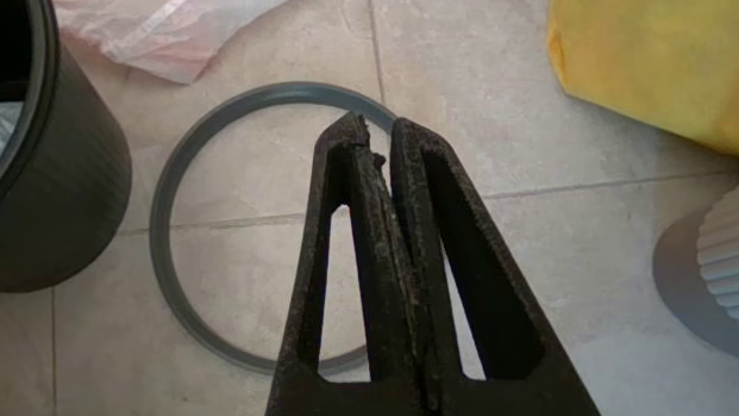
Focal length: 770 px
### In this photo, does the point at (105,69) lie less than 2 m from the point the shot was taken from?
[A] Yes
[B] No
A

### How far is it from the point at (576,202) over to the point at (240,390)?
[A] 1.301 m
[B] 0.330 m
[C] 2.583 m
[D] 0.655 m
B

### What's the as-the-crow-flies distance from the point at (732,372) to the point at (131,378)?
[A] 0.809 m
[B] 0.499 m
B

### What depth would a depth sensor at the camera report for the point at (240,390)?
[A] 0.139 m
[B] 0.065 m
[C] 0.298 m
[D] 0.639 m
D

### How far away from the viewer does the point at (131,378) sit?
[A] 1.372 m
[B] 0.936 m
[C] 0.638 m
C

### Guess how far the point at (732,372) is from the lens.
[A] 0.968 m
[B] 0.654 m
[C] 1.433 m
B

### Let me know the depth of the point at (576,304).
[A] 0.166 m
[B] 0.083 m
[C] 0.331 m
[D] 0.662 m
D

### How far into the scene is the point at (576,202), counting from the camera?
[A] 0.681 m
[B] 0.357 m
A

